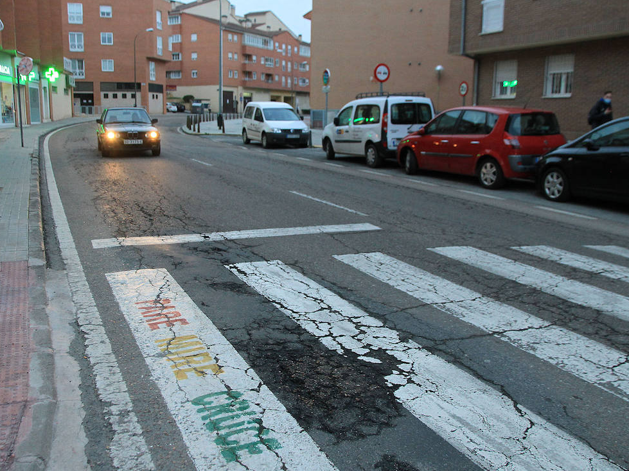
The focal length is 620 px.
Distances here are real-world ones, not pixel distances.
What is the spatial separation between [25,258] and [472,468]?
509 cm

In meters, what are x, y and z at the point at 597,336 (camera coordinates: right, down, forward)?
(2.11, 0.76, 4.69)

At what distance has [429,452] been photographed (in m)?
3.13

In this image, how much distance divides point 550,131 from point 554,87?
9.24 m

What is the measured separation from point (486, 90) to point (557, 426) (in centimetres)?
2191

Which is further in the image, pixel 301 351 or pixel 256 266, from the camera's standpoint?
pixel 256 266

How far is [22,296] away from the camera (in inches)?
204

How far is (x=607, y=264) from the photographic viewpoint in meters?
6.78

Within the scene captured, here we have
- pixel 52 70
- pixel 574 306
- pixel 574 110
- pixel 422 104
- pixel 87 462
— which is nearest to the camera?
pixel 87 462

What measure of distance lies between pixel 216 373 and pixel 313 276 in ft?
7.62

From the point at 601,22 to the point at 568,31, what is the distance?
1110mm

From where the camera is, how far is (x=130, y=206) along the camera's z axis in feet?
32.4

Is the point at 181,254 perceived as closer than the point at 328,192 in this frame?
Yes

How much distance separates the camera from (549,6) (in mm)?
20302

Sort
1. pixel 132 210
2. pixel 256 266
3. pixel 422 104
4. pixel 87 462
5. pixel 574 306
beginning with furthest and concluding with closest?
pixel 422 104, pixel 132 210, pixel 256 266, pixel 574 306, pixel 87 462

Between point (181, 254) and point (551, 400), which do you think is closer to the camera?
point (551, 400)

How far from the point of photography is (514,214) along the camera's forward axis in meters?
9.95

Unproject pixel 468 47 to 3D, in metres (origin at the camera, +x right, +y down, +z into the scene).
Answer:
(5.74, -7.06, 23.49)

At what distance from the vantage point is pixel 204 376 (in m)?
3.89

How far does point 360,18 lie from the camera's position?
123 ft

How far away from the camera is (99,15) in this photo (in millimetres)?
71702

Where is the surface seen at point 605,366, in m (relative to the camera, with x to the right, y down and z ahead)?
(1.93, 0.87, 4.17)

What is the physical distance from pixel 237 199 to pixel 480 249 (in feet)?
15.5
